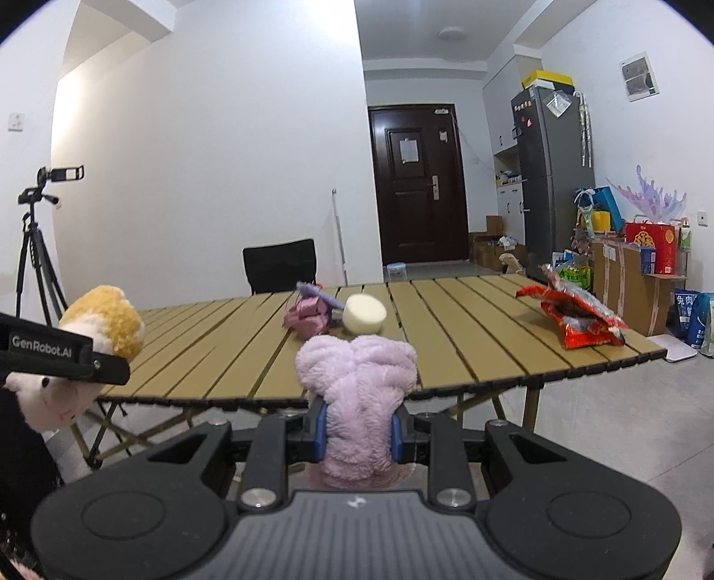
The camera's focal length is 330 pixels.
> Which is at a greater distance from the camera, the surface at (224,207) or the lilac plush at pixel (357,388)? Tell me briefly.
The surface at (224,207) is further.
> Measured from the camera, is the surface at (117,166) farther than the red wrapper at pixel (576,319)?
yes
> At what distance from the camera does the surface at (280,151) appear in m? Tell me briefly.
Close to 1.85m.
